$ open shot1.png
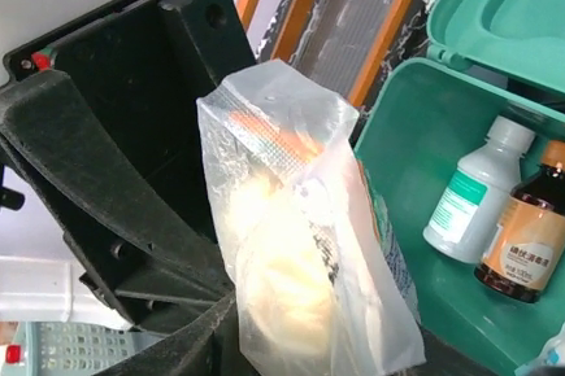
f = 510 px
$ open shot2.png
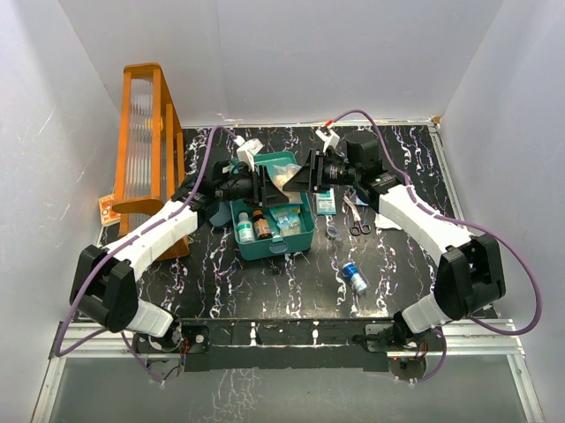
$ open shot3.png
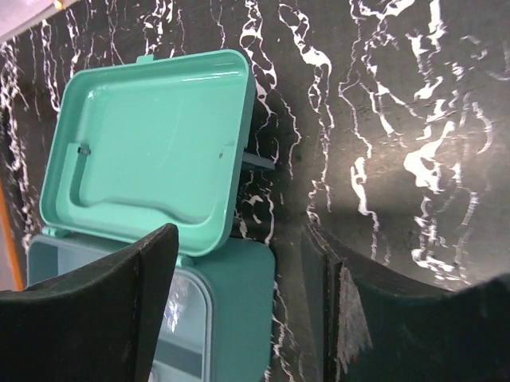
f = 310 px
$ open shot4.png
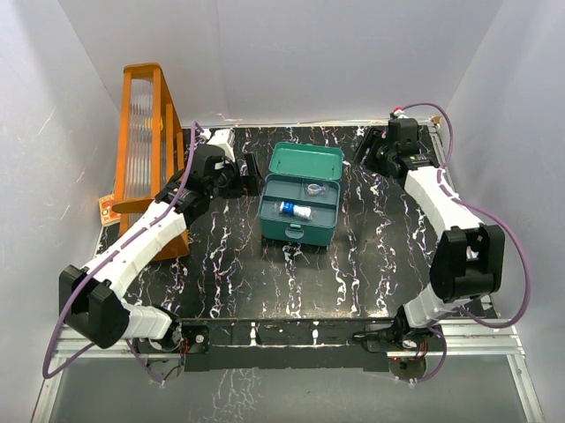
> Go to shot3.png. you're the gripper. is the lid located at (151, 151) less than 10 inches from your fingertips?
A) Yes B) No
A) Yes
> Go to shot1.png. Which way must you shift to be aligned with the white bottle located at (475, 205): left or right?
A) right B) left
A) right
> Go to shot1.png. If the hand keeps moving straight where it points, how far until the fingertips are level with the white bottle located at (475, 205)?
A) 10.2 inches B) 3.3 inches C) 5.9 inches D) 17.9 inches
C) 5.9 inches
